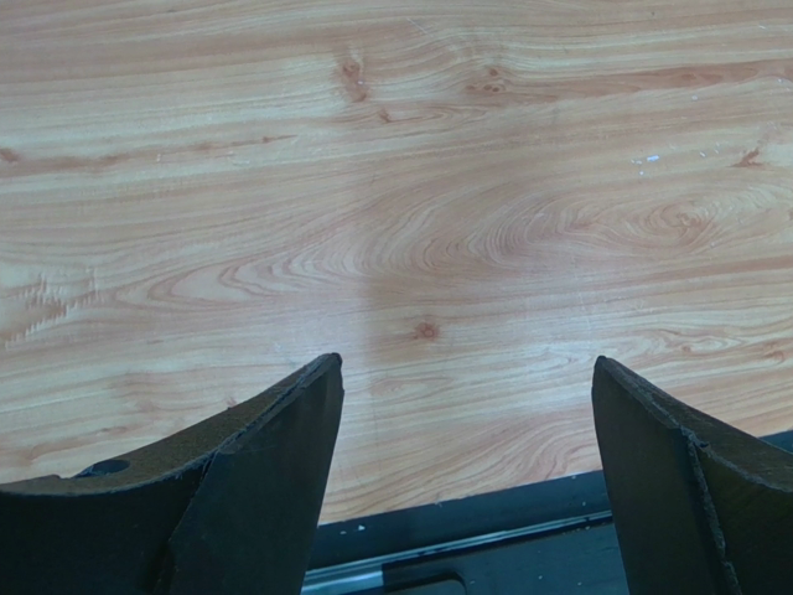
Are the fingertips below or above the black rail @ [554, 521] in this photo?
above
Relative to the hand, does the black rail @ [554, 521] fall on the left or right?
right
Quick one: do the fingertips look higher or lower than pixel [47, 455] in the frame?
higher
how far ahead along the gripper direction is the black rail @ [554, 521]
43 millimeters
